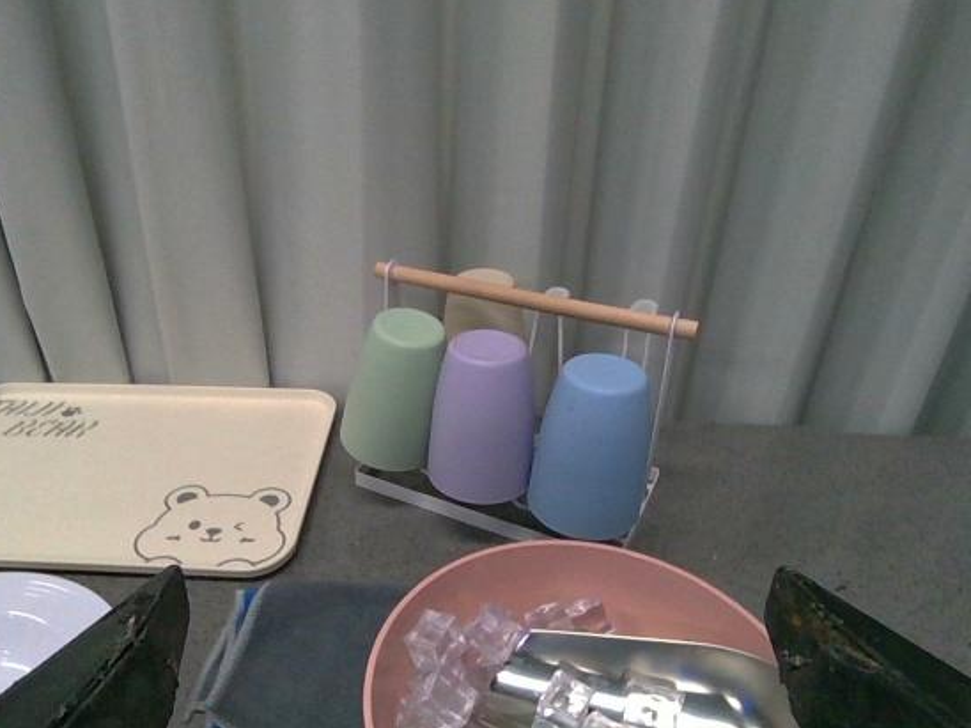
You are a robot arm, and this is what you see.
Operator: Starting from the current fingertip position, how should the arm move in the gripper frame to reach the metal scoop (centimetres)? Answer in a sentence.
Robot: Relative to the gripper's fingertips, the metal scoop is positioned 13.6 centimetres to the right, 18.6 centimetres down and 13.4 centimetres forward.
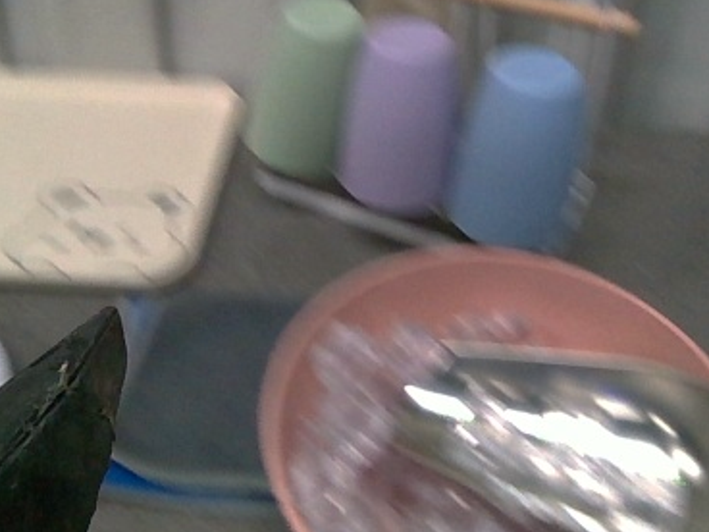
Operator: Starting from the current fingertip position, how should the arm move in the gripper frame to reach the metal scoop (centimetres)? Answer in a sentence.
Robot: Relative to the gripper's fingertips, the metal scoop is positioned 9.7 centimetres to the right, 18.8 centimetres down and 13.1 centimetres forward.
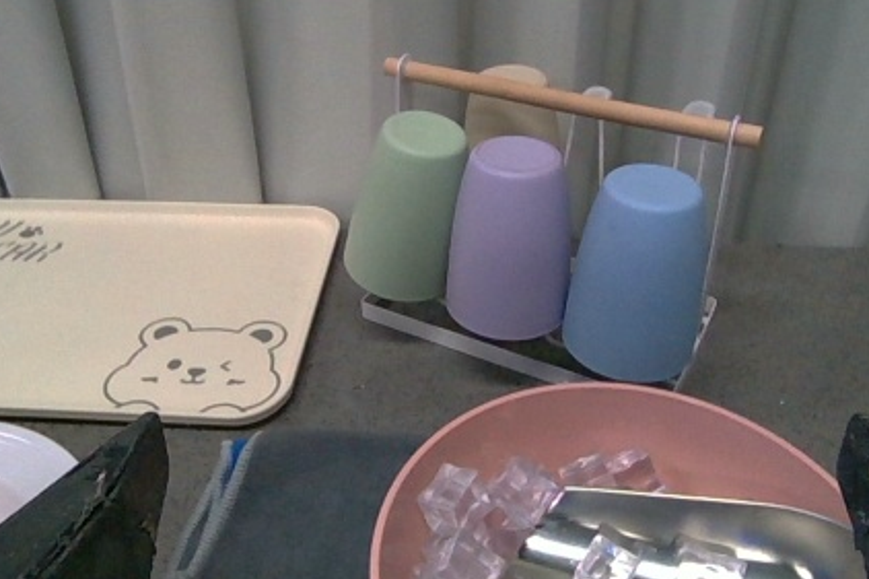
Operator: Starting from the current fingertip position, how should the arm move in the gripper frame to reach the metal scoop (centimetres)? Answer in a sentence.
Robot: Relative to the gripper's fingertips, the metal scoop is positioned 13.7 centimetres to the right, 18.6 centimetres down and 13.1 centimetres forward.
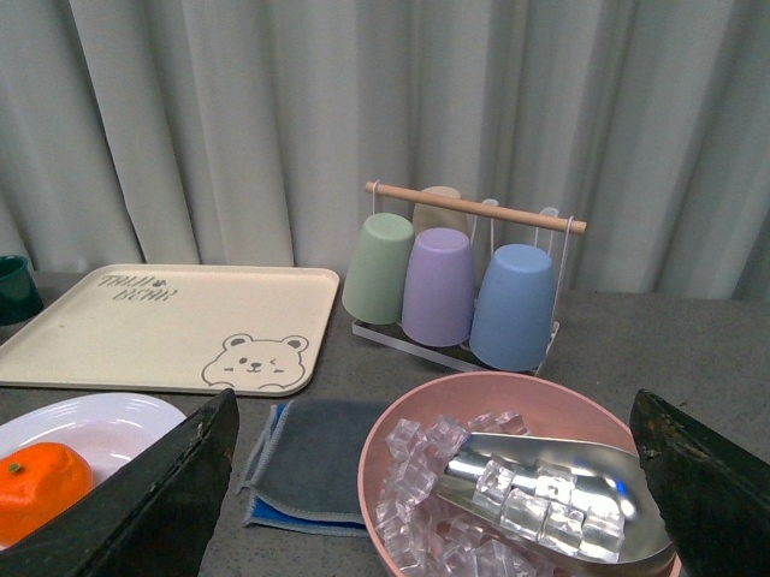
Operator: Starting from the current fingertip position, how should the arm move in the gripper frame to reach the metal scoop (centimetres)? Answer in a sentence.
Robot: Relative to the gripper's fingertips, the metal scoop is positioned 13.6 centimetres to the right, 18.8 centimetres down and 12.9 centimetres forward.
